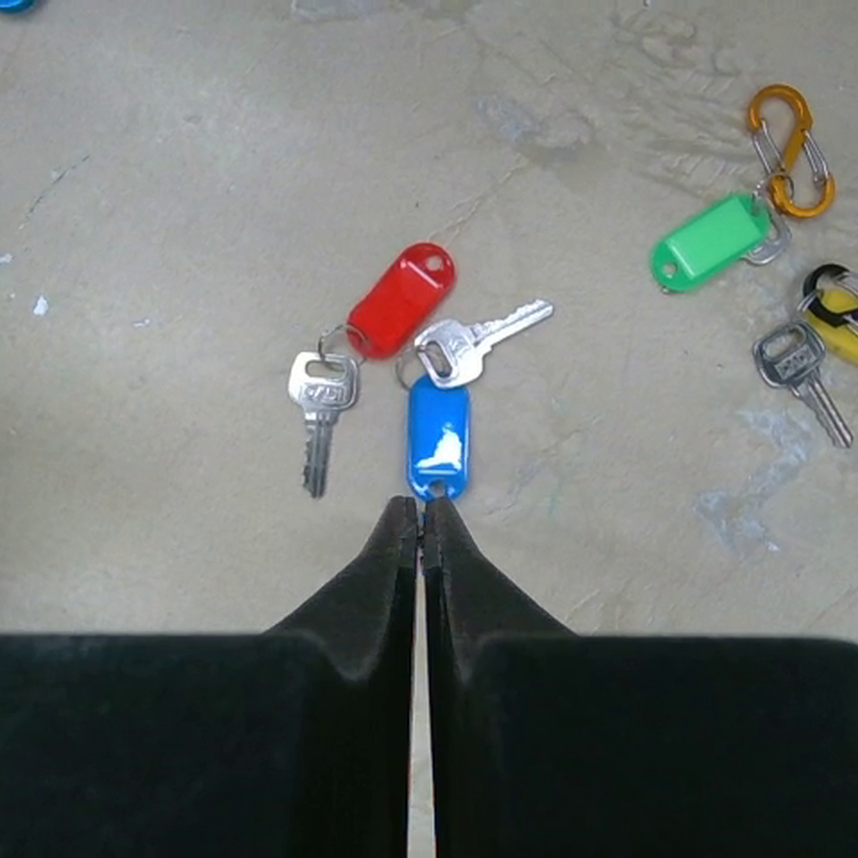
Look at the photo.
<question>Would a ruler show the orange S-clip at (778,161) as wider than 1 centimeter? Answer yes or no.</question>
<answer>Yes</answer>
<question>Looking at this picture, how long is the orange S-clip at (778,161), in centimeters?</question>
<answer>About 5.2 centimeters</answer>
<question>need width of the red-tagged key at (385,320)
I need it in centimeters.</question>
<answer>About 2.2 centimeters</answer>
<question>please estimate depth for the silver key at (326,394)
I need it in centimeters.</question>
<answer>About 25.7 centimeters</answer>
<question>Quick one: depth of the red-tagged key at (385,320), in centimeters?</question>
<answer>About 25.5 centimeters</answer>
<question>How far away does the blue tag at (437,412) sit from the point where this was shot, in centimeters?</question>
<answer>About 25.5 centimeters</answer>
